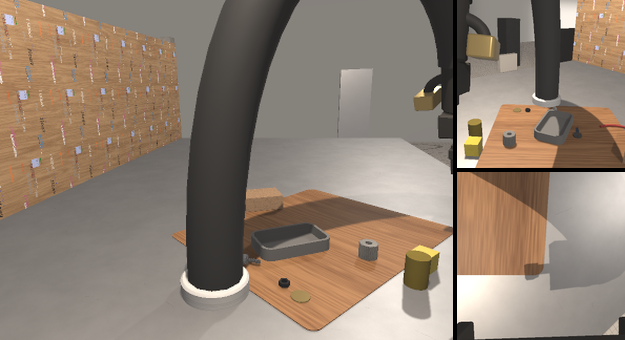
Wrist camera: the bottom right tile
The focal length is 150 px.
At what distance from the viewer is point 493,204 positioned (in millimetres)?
200

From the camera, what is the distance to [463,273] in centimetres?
19.9

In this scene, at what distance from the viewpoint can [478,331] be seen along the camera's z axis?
0.695 feet

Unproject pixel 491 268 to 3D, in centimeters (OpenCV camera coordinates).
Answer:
(-6.6, 1.6, 20.7)

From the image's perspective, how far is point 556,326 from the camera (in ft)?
0.789

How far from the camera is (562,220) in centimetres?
22.7

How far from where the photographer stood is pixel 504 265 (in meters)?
0.211

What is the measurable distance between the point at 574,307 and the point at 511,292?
104 millimetres

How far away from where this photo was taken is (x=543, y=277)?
0.227 metres

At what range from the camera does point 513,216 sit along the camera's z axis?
0.681 feet

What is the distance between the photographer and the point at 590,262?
245 millimetres

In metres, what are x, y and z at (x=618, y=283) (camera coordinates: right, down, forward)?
(0.135, 0.049, 0.263)

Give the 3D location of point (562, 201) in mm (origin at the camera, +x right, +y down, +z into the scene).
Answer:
(32, -81, 224)
